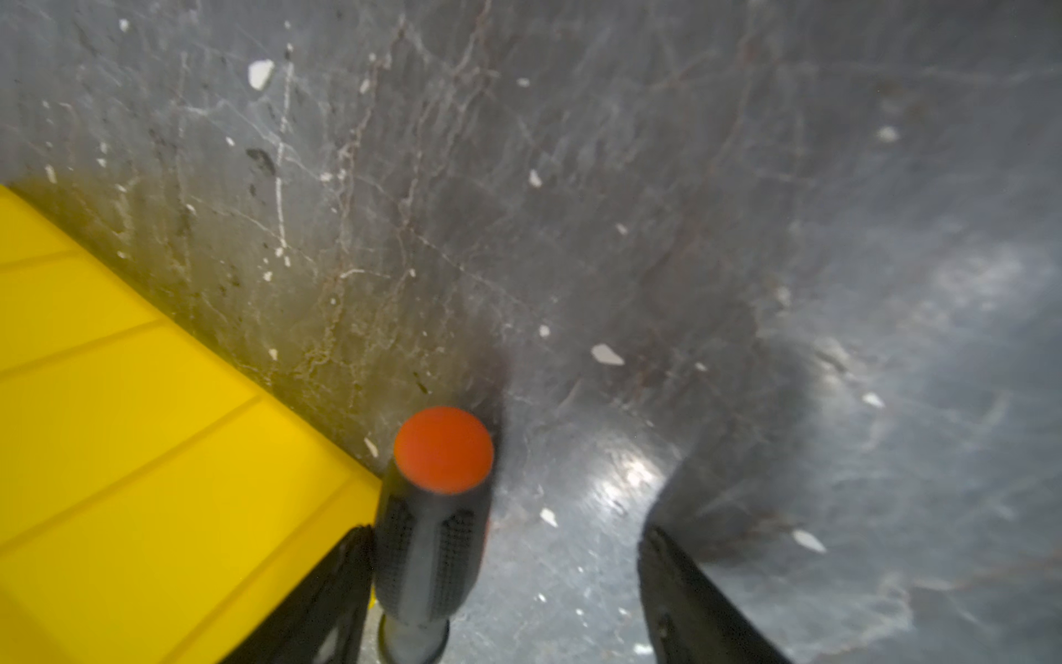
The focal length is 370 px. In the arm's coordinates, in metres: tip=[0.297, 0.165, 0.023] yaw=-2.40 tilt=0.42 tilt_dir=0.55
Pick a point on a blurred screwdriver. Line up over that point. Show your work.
Blurred screwdriver: pixel (427, 534)
Where the gripper would land: (525, 503)
Gap right in the image ≈ -0.011 m
Gap up in the image ≈ 0.015 m (as if seen from straight overhead; perspective puts the point's pixel below the landing spot)
Image right, in the arm's axes = (cos(yaw), sin(yaw)) = (cos(-2.40), sin(-2.40)) = (-0.737, -0.675)
Image up, in the arm's axes = (-sin(yaw), cos(yaw)) = (0.675, -0.737)
Move = gap right × image right + gap up × image up = -0.011 × (-0.737, -0.675) + 0.015 × (0.675, -0.737) = (0.018, -0.004) m
Target = tip + move = (0.297, 0.165) + (0.018, -0.004) = (0.315, 0.161) m
Length of the move = √(0.018² + (-0.004)²) = 0.018 m
Lined up before moving (within 0.02 m)? 0.018 < 0.02, so yes
